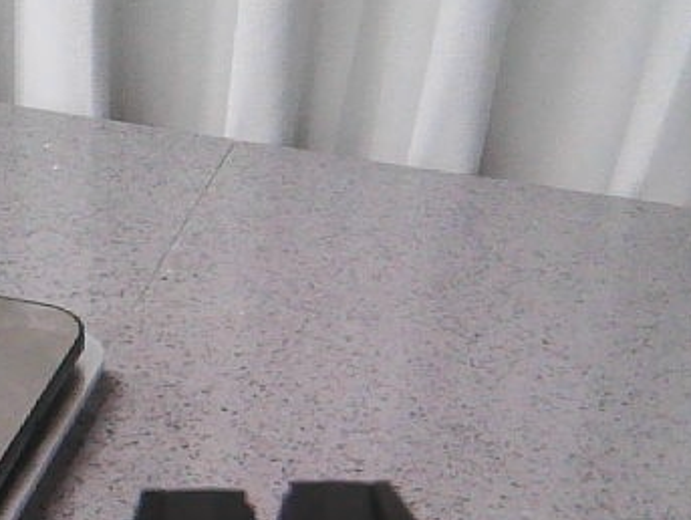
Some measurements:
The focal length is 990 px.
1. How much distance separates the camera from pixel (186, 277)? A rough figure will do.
510mm
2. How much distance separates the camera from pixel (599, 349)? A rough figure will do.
501mm
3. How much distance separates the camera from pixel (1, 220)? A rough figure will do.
537mm
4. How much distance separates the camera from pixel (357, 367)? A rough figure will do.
455mm
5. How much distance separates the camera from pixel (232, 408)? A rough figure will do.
414mm
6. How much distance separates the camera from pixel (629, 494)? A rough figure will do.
403mm
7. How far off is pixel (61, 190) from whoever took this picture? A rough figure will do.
582mm
